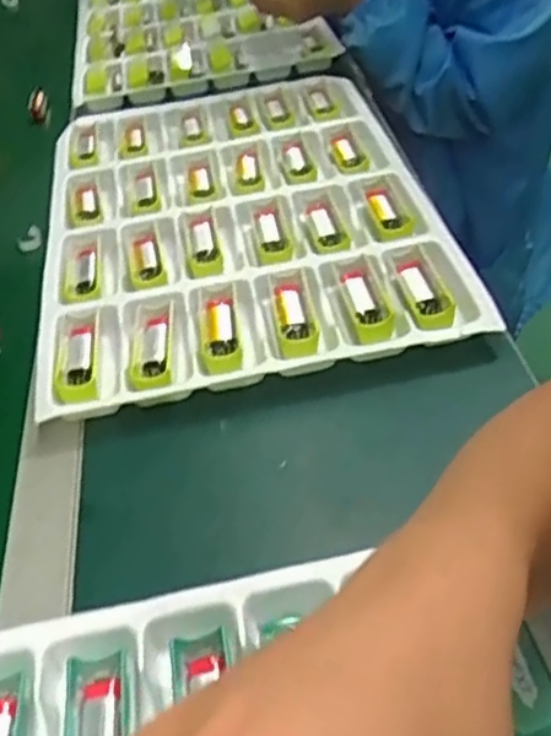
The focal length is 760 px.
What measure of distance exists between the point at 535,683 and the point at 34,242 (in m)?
0.55

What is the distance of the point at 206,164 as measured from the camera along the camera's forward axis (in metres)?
0.70

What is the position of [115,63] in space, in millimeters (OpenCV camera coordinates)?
(-186, -355, 891)

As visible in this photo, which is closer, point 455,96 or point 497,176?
point 455,96

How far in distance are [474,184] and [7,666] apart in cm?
85.5

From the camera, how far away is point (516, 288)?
1.24 meters

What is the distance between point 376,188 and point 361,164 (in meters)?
0.05

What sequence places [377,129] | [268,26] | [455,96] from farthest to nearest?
[268,26], [455,96], [377,129]

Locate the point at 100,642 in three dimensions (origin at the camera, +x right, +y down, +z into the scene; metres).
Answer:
(-0.086, 0.134, 0.372)

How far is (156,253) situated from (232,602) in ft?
1.04

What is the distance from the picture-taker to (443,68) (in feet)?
2.67

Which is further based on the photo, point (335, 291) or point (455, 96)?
point (455, 96)

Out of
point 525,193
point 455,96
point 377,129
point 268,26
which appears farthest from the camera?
point 525,193

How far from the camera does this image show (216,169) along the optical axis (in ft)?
2.27

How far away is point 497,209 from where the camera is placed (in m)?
1.06

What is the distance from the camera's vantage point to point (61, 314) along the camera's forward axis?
0.56 meters

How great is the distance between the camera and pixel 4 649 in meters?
0.37

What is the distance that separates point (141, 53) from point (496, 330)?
2.009 ft

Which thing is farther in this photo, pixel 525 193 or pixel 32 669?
pixel 525 193

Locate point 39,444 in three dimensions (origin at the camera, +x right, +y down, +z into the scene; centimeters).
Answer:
(-15.3, 5.0, 49.6)

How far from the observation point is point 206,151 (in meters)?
0.72

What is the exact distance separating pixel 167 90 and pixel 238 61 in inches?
3.83

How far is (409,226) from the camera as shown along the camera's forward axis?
59.5 cm
